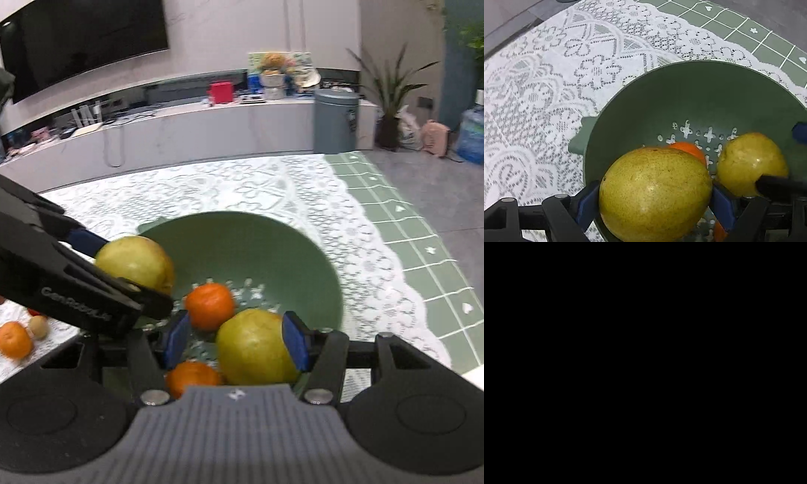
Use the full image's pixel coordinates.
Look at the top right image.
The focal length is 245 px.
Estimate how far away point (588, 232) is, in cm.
21.8
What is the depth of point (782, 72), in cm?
33.3
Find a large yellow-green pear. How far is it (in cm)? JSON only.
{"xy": [654, 196], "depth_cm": 12.0}
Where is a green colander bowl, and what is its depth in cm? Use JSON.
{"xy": [722, 92], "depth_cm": 24.4}
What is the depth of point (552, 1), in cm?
126.7
